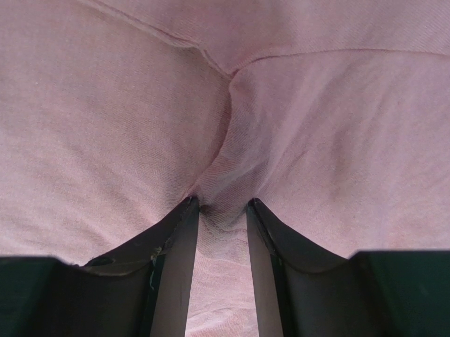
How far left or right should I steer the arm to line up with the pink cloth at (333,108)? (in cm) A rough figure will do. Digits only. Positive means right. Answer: +5
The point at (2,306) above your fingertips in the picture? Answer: no
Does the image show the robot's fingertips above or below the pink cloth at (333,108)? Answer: below
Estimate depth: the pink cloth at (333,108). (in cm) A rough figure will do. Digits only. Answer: 13
